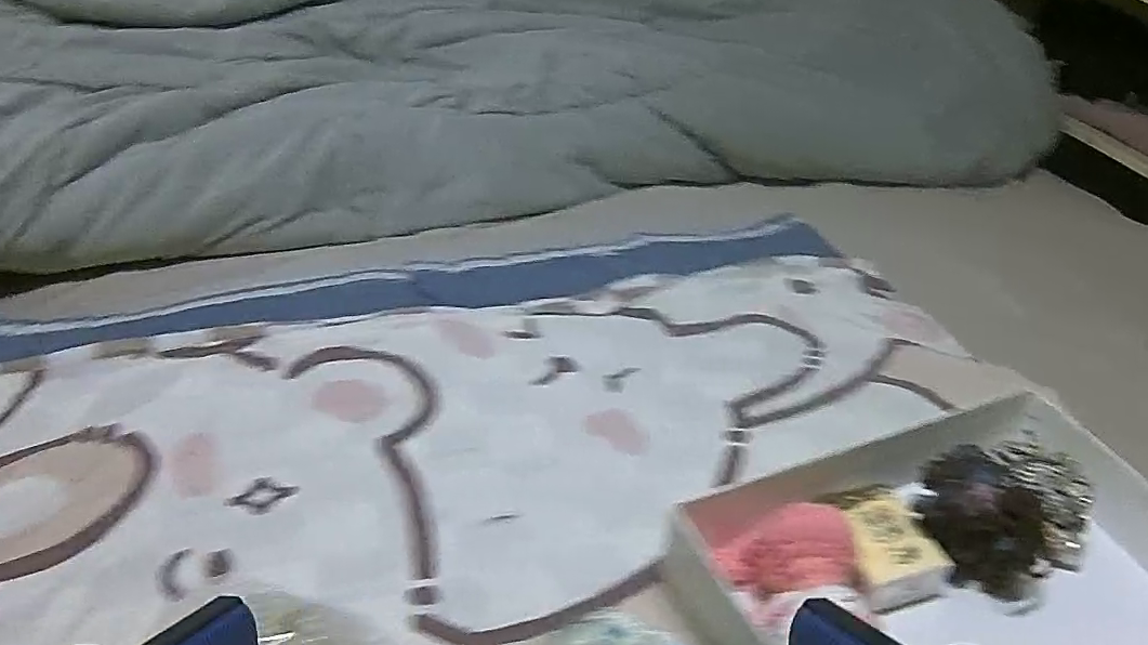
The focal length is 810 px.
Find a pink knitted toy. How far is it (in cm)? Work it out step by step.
Position in the image: (804, 542)
Edges: (778, 508), (790, 591)
Span in the image = √((790 - 778)² + (591 - 508)²) = 84 px
True span ≈ 4.1 cm
Depth = focal length · true span / span in the image = 810 · 4.1 / 84 = 39.5 cm
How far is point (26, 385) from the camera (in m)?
0.472
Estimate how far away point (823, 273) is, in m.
0.669
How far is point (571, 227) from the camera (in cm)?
75.2
